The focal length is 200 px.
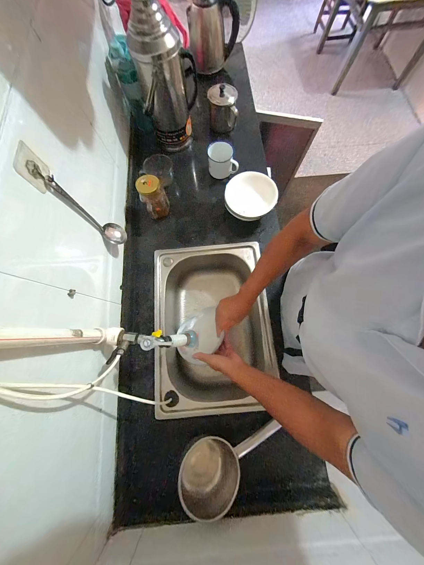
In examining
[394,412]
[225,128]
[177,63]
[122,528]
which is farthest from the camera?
[225,128]

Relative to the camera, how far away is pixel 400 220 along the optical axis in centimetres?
19.9

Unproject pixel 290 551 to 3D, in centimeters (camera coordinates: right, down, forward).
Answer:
(14.6, 49.8, 38.7)

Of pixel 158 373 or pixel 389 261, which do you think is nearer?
pixel 389 261

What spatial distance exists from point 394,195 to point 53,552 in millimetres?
793

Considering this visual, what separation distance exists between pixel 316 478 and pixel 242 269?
24.53 inches

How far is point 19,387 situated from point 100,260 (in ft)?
1.500

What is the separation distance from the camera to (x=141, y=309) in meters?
0.636

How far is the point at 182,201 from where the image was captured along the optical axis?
70.5cm

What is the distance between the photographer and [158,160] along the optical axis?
2.392 feet

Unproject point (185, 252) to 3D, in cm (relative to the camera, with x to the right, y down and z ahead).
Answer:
(-9.1, -10.6, 67.3)

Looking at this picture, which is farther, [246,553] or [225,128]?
[225,128]

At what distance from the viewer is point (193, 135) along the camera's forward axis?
0.732 metres

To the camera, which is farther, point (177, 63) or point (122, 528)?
point (177, 63)

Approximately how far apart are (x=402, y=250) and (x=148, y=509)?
0.697 m

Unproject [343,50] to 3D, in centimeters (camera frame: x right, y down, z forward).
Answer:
(116.1, -205.5, 166.3)

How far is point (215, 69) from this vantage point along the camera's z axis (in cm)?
82.4

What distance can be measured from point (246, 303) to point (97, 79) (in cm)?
77.8

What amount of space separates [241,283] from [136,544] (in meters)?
0.709

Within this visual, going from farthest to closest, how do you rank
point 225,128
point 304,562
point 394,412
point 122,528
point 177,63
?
point 225,128, point 177,63, point 122,528, point 304,562, point 394,412

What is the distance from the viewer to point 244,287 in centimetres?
54.6

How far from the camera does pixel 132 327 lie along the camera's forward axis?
60.5 cm

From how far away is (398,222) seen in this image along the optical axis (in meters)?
0.200
